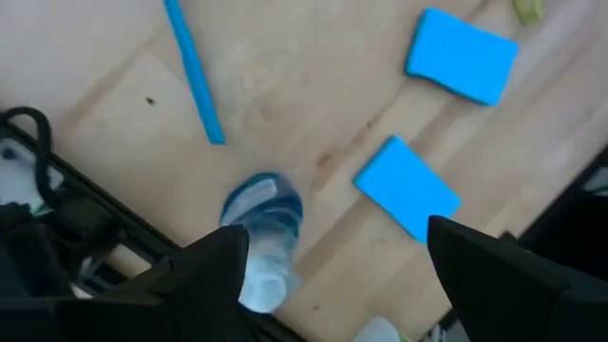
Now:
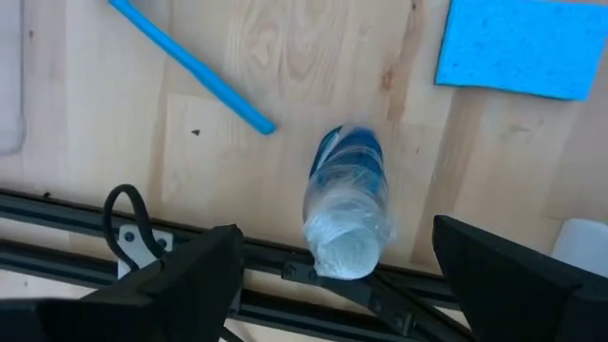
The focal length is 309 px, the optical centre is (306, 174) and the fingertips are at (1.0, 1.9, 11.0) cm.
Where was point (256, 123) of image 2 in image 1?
[209, 129]
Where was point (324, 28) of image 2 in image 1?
[305, 96]
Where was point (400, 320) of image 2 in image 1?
out of view
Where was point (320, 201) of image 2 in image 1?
[257, 245]
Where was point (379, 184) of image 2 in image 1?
[294, 245]
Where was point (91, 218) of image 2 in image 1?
out of view
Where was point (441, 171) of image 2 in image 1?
[323, 243]
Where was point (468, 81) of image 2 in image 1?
[372, 195]
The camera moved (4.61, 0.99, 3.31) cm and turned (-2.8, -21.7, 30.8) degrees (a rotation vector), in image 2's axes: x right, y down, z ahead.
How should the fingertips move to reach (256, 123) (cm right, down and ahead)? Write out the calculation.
Same point in image 1: (209, 129)
Lens distortion: small
Without the rotation = (209, 129) rotated by (2.8, 21.7, -30.8) degrees = (311, 140)
Disparity in x = 311 - 256 = 55 px
Pixels from centre = 311 - 306 = 5 px
Depth = (focal length * move right - pixels from centre * move ahead) / disparity = (309 * 4.61 - 5 * 3.31) / 55 = (1424.49 - 16.55) / 55 = 1407.94 / 55 = 25.6 cm
Right of the camera = (x - centre x) * depth / focal length = (256 - 306) * 25.6 / 309 = -4.1 cm
Down from the camera = (y - centre y) * depth / focal length = (123 - 174) * 25.6 / 309 = -4.2 cm
From the fingertips = (right, down, depth) - fingertips = (-4.1, -4.2, 25.6) - (1.0, 1.9, 11.0) = (-5.1, -6.1, 14.6) cm
Between the fingers? no
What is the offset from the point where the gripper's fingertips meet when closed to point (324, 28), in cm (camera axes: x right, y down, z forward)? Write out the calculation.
Same point in image 1: (305, 96)
Lens distortion: small
Without the rotation = (305, 96) rotated by (2.8, 21.7, -30.8) degrees = (374, 57)
Disparity in x = 374 - 324 = 50 px
Pixels from centre = 374 - 306 = 68 px
Depth = (focal length * move right - pixels from centre * move ahead) / disparity = (309 * 4.61 - 68 * 3.31) / 50 = (1424.49 - 225.08) / 50 = 1199.41 / 50 = 24.0 cm
Right of the camera = (x - centre x) * depth / focal length = (324 - 306) * 24.0 / 309 = 1.4 cm
Down from the camera = (y - centre y) * depth / focal length = (28 - 174) * 24.0 / 309 = -11.3 cm
From the fingertips = (right, down, depth) - fingertips = (1.4, -11.3, 24.0) - (1.0, 1.9, 11.0) = (0.4, -13.2, 13.0) cm
Between the fingers? no
